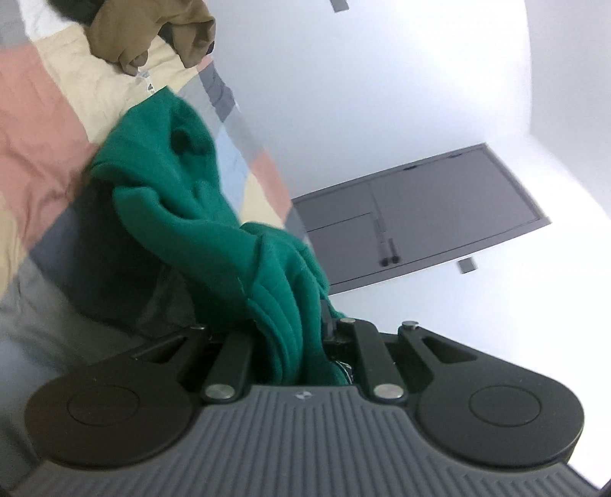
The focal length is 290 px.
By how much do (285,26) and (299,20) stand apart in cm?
8.9

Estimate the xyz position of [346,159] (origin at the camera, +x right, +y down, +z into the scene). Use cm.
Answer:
(29.8, -66.0, 212.6)

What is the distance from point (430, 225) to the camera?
1797 millimetres

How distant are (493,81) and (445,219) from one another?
1171mm

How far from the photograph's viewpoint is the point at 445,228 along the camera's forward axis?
5.735 feet

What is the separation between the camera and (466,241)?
5.403ft

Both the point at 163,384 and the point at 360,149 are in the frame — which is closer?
the point at 163,384

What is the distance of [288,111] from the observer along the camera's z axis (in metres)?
1.77

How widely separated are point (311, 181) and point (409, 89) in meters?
1.07

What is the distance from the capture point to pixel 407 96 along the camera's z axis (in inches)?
67.37

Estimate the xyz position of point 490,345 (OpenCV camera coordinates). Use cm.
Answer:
(100.2, 54.7, 125.6)

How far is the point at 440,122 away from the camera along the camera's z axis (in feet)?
6.12

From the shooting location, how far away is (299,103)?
173.2 centimetres

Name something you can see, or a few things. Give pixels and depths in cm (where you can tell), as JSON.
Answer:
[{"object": "brown garment", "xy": [152, 30], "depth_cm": 33.8}, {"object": "patchwork bed cover", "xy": [41, 126]}, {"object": "grey door", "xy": [420, 221], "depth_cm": 183.7}, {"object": "green sweatshirt", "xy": [179, 199]}]

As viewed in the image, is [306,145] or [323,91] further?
[306,145]

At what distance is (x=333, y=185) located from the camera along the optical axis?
7.592ft

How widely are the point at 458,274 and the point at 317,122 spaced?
4.497 ft

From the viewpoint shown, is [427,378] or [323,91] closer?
[427,378]
